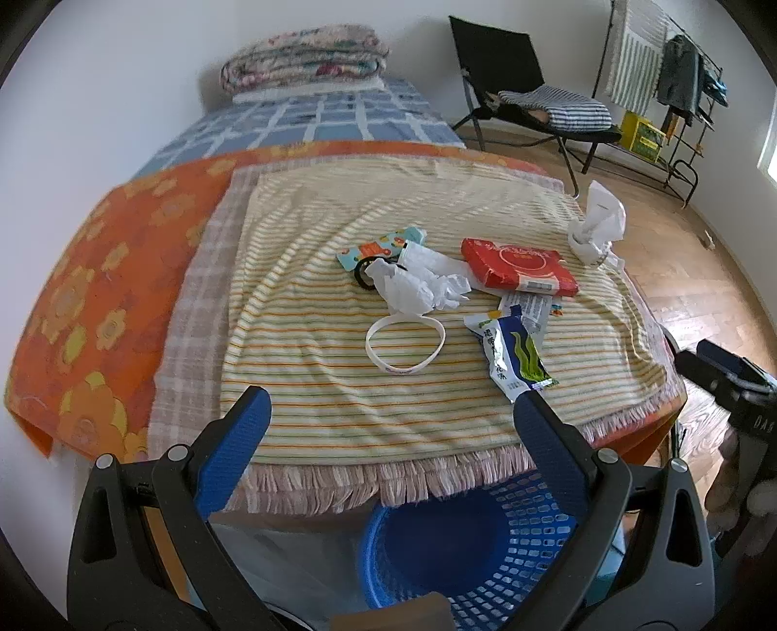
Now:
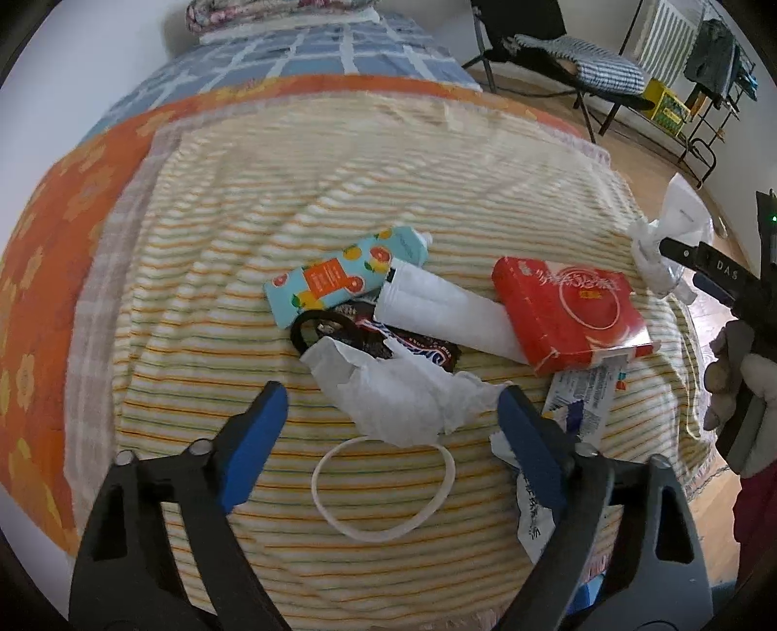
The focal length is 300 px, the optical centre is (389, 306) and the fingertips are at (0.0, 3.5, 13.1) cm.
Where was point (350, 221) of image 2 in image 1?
[381, 227]
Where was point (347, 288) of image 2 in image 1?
[383, 253]
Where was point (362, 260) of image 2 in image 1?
[389, 242]
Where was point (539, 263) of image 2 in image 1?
[488, 242]
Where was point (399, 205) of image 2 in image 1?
[407, 220]
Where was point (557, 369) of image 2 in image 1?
[503, 291]
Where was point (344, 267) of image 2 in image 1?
[380, 245]
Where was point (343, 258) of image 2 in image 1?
[379, 241]
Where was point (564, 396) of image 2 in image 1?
[510, 308]
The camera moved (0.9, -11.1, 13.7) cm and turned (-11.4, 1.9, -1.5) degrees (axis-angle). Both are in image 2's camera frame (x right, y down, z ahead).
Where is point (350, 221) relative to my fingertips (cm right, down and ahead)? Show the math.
Same point in image 1: (381, 227)
Lens distortion: small
Corrected for the turn = (381, 227) rotated by (11.4, -1.9, 1.5) degrees = (373, 158)
Parallax in y = 158 - 221 = -63 px
Pixels from centre = 158 - 306 = -148 px
Depth = (focal length * move down - pixels from centre * move ahead) / parallax = (300 * (-11.1) - (-148) * 13.7) / (-63) = (-3330 - (-2027.6)) / (-63) = -1302.4 / (-63) = 20.7 cm
Right of the camera: about -2.8 cm
Down from the camera: about -6.0 cm
Offset = (right, down, depth) - fingertips = (-2.8, -6.0, 20.7) - (0.0, 3.5, 13.1) = (-2.8, -9.5, 7.6) cm
Between the fingers? no
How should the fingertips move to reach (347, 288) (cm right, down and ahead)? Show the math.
Same point in image 1: (383, 253)
Lens distortion: small
Corrected for the turn = (383, 253) rotated by (11.4, -1.9, 1.5) degrees = (375, 188)
Parallax in y = 188 - 288 = -100 px
Pixels from centre = 188 - 306 = -118 px
Depth = (focal length * move down - pixels from centre * move ahead) / parallax = (300 * (-11.1) - (-118) * 13.7) / (-100) = (-3330 - (-1616.6)) / (-100) = -1713.4 / (-100) = 17.1 cm
Right of the camera = (x - centre x) * depth / focal length = (347 - 389) * 17.1 / 300 = -2.4 cm
Down from the camera = (y - centre y) * depth / focal length = (288 - 306) * 17.1 / 300 = -1.0 cm
Offset = (right, down, depth) - fingertips = (-2.4, -1.0, 17.1) - (0.0, 3.5, 13.1) = (-2.4, -4.5, 4.0) cm
Between the fingers? no
